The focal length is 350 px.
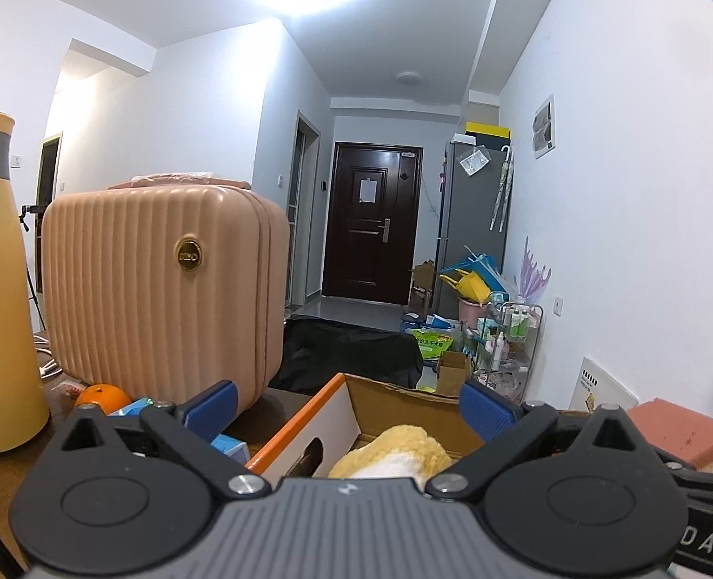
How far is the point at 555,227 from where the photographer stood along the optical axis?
5.378 feet

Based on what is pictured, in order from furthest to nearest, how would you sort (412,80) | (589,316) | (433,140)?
(433,140)
(412,80)
(589,316)

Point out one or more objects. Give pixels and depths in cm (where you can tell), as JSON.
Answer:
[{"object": "open cardboard box", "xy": [393, 396], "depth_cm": 32.0}, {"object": "pink ribbed suitcase", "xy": [160, 294], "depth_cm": 27.5}, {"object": "yellow bottle", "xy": [2, 312]}]

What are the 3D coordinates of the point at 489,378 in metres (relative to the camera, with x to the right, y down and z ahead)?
(0.760, 0.500, 1.832)

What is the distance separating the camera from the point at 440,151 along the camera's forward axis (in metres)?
4.139

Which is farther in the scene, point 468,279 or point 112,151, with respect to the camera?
point 112,151

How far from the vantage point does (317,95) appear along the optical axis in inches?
140.37

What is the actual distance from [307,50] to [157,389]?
3554mm

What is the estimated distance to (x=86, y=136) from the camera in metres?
2.625

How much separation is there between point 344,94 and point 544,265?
347.0cm

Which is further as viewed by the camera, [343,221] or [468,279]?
[343,221]

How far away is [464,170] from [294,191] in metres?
1.830

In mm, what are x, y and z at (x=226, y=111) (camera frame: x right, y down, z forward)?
(-1018, -1415, 2367)

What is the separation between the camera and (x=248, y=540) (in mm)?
42

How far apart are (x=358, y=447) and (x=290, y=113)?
322.1 cm

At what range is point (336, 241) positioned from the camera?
4596 millimetres

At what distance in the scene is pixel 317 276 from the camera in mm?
4572

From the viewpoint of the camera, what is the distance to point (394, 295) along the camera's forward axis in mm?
4575
